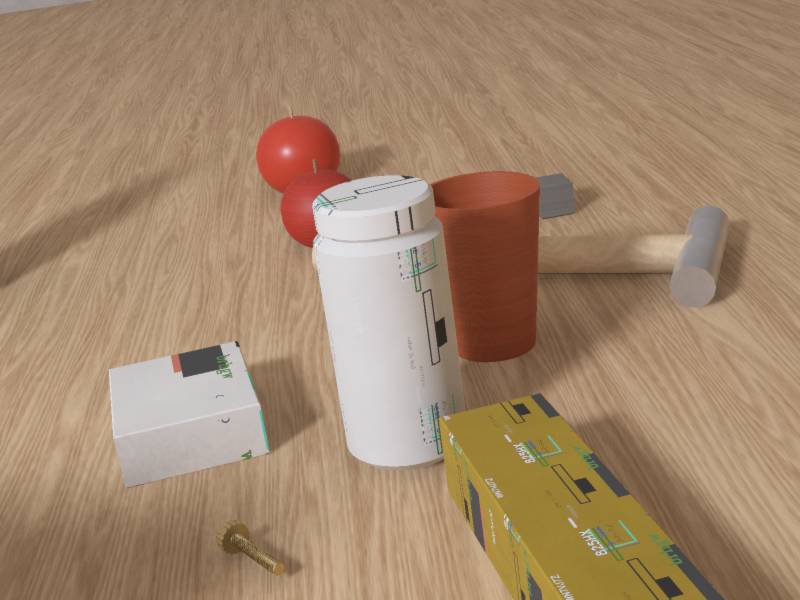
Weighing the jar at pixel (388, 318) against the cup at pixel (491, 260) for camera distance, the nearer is the jar.
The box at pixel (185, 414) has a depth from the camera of 0.585 m.
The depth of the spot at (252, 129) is 1.288 m.
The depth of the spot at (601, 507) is 0.442 m.
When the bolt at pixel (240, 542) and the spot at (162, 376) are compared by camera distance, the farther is the spot at (162, 376).
